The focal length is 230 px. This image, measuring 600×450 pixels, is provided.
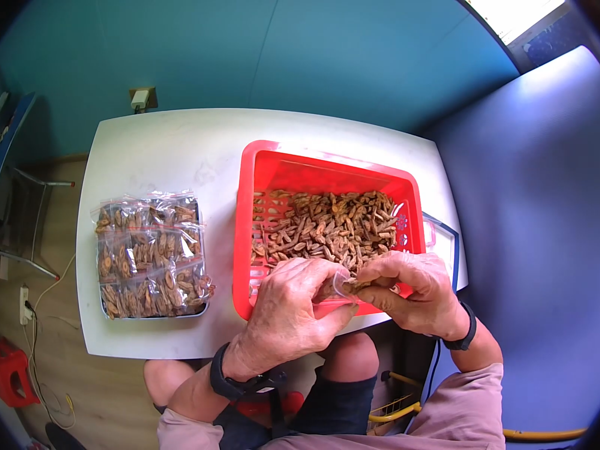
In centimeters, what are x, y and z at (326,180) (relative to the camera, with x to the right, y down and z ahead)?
(4.2, -7.1, 36.1)

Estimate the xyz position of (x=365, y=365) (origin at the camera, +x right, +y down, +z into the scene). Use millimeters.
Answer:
(124, 262, 362)

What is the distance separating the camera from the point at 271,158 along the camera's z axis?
0.986ft

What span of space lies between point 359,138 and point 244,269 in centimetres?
43.2

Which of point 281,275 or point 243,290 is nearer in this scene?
point 281,275

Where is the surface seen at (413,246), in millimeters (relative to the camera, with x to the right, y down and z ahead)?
(186, 35, 344)

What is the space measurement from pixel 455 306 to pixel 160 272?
14.26 inches

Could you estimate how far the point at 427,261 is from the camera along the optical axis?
0.183m

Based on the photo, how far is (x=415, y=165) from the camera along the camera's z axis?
565mm

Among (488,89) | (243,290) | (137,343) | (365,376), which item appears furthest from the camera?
(488,89)

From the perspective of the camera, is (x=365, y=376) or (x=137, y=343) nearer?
(x=137, y=343)

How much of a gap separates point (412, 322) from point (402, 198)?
25.3cm

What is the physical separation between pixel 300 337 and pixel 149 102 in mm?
686

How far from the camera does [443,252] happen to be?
52.1 cm

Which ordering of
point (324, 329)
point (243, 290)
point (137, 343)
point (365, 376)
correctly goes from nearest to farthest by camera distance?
point (324, 329)
point (243, 290)
point (137, 343)
point (365, 376)

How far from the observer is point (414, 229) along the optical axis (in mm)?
349

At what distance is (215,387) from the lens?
18.8cm

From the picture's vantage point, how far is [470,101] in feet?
1.575

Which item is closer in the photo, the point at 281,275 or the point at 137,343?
the point at 281,275

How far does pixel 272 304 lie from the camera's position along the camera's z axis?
0.196 metres

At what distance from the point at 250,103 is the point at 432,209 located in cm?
57.8

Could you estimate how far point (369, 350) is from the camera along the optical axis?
0.382 meters

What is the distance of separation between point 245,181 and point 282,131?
23.6 cm
